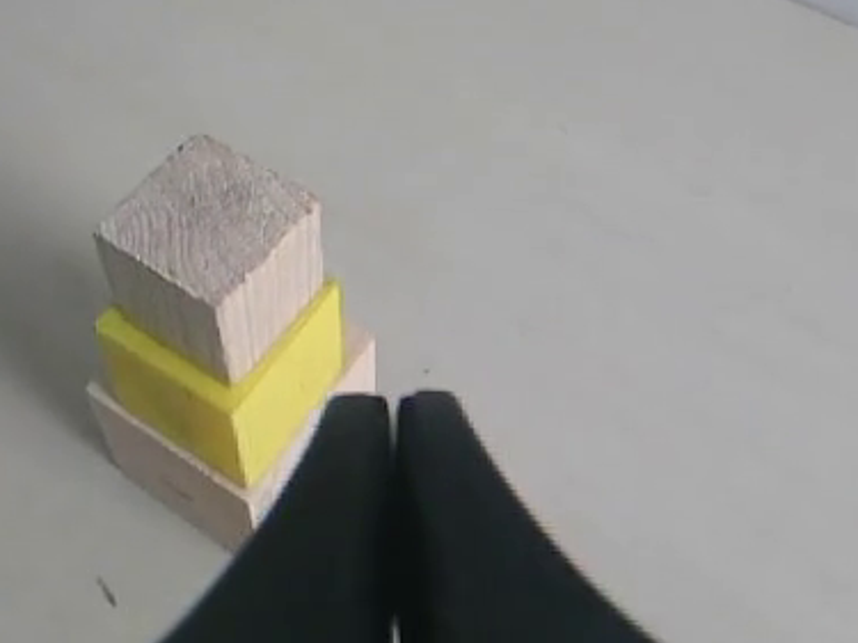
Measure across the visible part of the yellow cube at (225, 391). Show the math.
Actual span ≈ 7.6 cm
Endpoints: (125, 404), (334, 378)
Span in the image = sqrt((334 - 125)^2 + (404 - 378)^2) = 211 px
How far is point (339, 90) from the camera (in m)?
0.63
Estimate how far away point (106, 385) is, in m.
0.43
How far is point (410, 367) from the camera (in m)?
0.52
